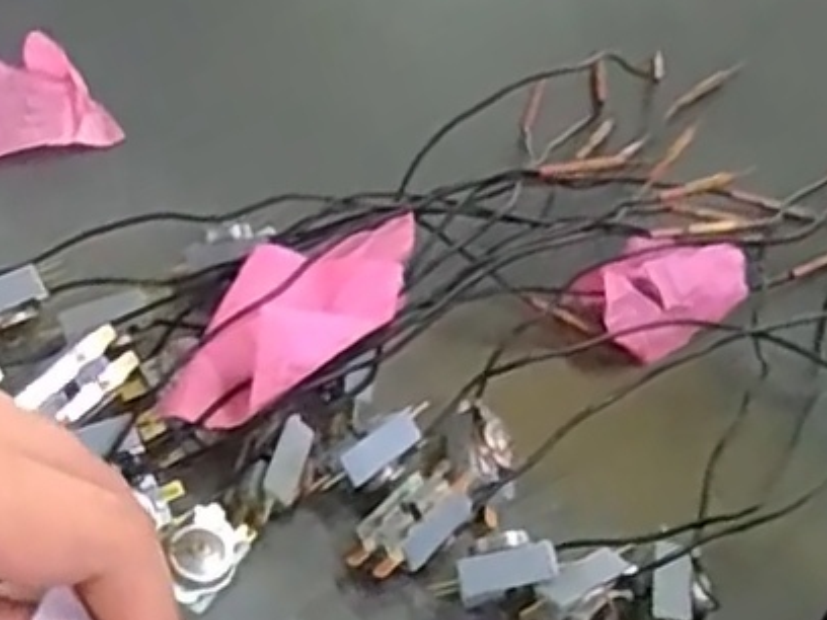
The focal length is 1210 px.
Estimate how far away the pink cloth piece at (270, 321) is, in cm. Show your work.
Endpoints: (157, 407), (415, 223)
Real span ≈ 13.4 cm
Span in pixels = √((415 − 157)² + (407 − 223)²) = 317 px
Distance = focal length × real span ÷ span in pixels = 1210 × 13.4 ÷ 317 = 51.1 cm
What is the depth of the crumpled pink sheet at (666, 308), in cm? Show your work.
Endpoints: (599, 336), (733, 244)
Real span ≈ 7.7 cm
Span in pixels = √((733 − 599)² + (336 − 244)²) = 163 px
Distance = focal length × real span ÷ span in pixels = 1210 × 7.7 ÷ 163 = 57.2 cm
